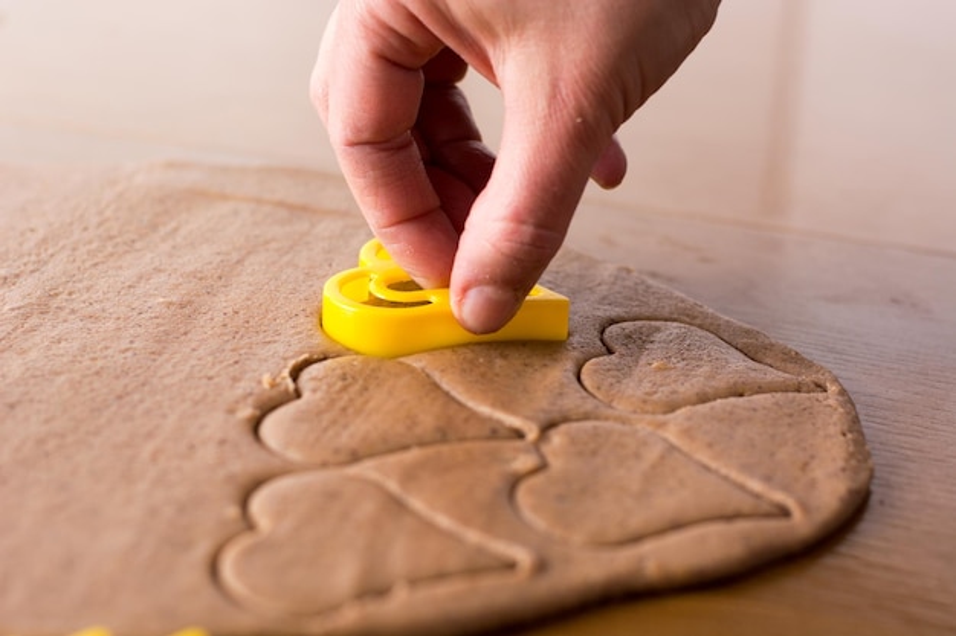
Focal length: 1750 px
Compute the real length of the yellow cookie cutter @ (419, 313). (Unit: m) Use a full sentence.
In the real world, the longest dimension of the yellow cookie cutter @ (419, 313) is about 0.058 m.
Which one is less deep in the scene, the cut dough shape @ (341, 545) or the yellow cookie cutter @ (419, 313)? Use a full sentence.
Between the cut dough shape @ (341, 545) and the yellow cookie cutter @ (419, 313), the one that comes first in depth is the cut dough shape.
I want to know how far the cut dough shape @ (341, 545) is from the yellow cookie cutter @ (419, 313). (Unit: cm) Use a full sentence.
The actual distance between the cut dough shape @ (341, 545) and the yellow cookie cutter @ (419, 313) is close to 8.7 cm.
